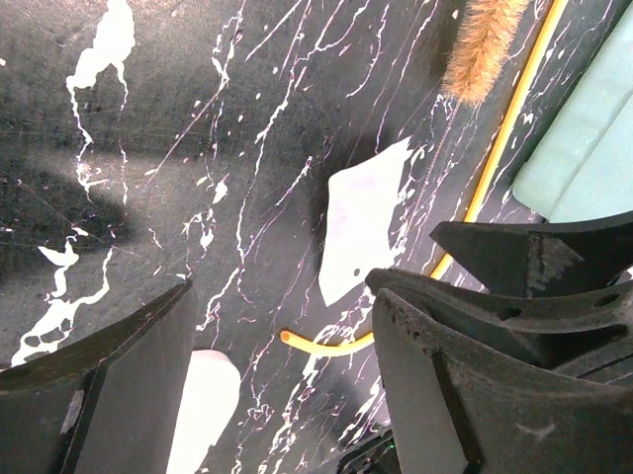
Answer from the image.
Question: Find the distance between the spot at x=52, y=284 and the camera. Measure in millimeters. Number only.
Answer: 140

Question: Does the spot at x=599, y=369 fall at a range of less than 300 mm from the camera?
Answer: yes

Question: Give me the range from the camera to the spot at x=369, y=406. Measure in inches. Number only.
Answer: 18.4

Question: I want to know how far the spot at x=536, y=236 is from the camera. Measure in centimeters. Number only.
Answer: 22.1

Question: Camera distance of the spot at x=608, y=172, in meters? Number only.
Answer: 0.338

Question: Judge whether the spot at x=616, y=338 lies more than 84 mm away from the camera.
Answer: yes

